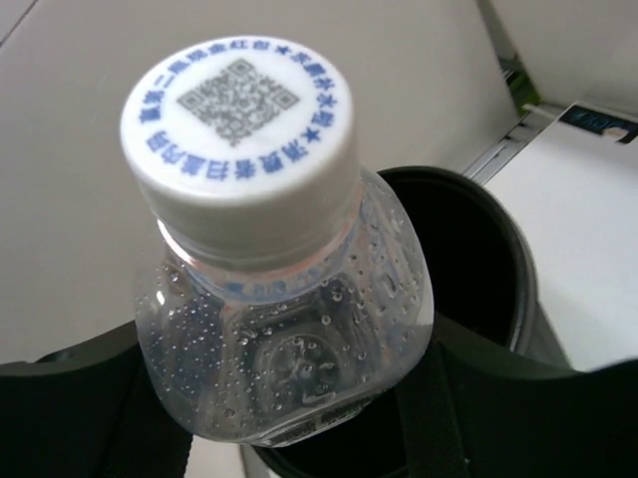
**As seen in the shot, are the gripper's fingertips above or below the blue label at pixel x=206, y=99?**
In the shot, the gripper's fingertips are below the blue label at pixel x=206, y=99.

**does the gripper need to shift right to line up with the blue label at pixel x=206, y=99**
No.

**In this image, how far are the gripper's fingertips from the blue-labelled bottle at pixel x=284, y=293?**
My estimate: 7.7 centimeters.

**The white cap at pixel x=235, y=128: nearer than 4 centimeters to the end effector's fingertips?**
No.

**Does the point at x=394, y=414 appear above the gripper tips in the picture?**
No.

